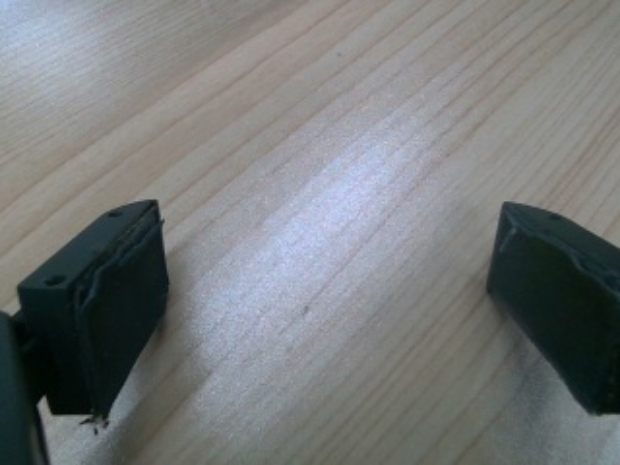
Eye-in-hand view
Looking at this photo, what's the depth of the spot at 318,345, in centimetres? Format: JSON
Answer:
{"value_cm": 9.8}
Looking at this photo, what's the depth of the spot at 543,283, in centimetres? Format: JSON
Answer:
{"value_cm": 7.3}
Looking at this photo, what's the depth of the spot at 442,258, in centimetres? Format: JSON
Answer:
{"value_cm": 10.8}
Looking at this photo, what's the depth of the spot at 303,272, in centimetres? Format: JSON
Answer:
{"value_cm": 10.5}
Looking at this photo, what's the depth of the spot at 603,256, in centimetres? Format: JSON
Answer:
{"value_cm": 6.4}
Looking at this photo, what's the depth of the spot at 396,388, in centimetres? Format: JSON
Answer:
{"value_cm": 9.5}
